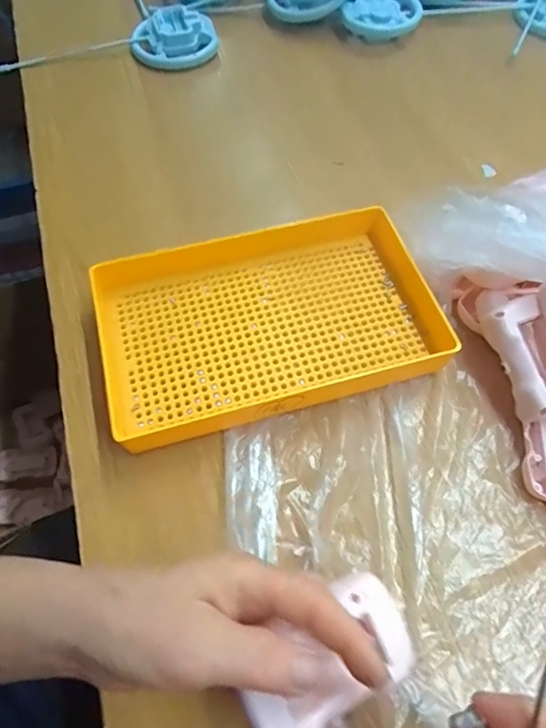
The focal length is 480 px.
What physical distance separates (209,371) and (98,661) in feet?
0.645

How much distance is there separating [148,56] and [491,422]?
55.6 cm

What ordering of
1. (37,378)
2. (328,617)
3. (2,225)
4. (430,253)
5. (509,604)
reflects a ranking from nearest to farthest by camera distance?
1. (328,617)
2. (509,604)
3. (430,253)
4. (37,378)
5. (2,225)

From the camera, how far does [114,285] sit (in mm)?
378

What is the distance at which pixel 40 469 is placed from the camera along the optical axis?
31.91 inches

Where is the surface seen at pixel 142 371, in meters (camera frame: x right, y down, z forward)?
(-0.097, 0.006, 0.353)

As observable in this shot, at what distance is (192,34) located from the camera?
56.1cm

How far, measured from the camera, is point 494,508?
0.322 m

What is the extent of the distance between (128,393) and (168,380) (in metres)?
0.030

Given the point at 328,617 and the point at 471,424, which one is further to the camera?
the point at 471,424

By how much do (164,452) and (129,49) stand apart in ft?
1.697

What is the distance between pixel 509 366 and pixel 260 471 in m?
0.190

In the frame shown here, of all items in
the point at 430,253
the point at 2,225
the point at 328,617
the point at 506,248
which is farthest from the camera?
the point at 2,225

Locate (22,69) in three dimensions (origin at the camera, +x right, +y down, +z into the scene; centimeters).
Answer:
(-29.2, -34.3, 55.5)

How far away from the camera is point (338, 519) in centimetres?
31.3

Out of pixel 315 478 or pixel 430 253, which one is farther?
pixel 430 253

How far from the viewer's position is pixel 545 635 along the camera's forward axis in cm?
28.7

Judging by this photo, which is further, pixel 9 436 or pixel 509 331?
pixel 9 436

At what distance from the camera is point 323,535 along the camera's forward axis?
0.307 m

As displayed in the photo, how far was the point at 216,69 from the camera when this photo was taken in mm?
588

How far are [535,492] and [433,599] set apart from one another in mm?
102

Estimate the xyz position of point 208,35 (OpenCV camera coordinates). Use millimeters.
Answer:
(-77, -394, 572)

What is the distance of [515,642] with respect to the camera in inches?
11.23
